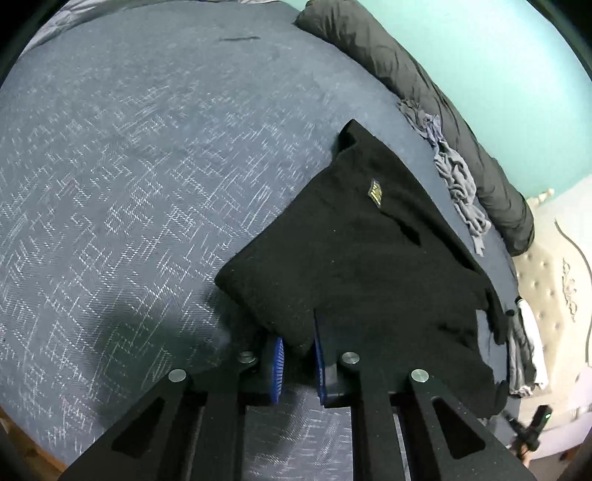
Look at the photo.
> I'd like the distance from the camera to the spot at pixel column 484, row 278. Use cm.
about 42.0 cm
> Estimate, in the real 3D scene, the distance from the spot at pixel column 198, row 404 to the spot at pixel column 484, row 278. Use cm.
about 61.3 cm
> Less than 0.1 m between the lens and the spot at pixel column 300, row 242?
no
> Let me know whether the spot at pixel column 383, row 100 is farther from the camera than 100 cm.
no
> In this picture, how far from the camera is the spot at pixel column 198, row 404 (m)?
about 0.061 m
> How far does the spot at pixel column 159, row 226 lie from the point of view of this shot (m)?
about 0.128 m
